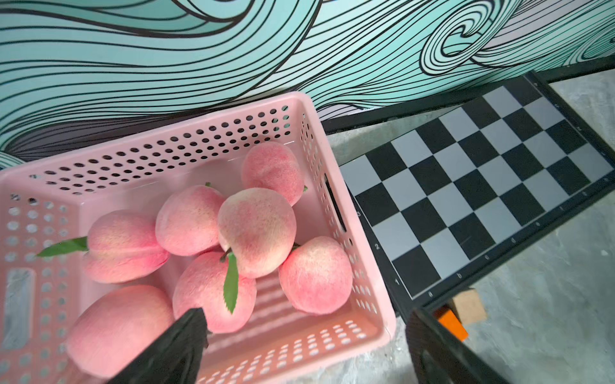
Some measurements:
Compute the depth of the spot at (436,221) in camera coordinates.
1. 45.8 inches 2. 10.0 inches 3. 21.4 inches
2
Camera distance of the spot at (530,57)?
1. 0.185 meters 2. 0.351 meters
2
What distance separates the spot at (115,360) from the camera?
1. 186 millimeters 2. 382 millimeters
1
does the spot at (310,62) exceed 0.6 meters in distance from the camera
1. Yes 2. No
2
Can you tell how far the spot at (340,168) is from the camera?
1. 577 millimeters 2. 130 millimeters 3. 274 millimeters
3
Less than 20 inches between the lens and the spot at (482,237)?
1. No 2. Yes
2
